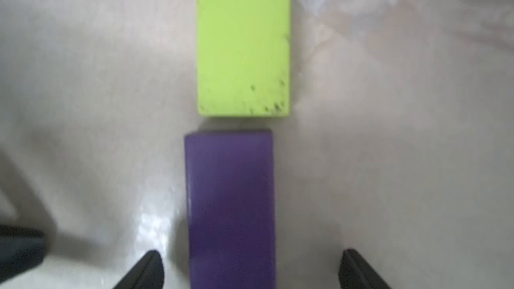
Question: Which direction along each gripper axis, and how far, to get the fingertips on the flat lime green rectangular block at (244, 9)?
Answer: left by 3 mm, up by 80 mm and forward by 26 mm

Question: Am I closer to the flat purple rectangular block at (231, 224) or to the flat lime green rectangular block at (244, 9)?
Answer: flat purple rectangular block

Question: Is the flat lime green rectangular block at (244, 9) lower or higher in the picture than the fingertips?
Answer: higher

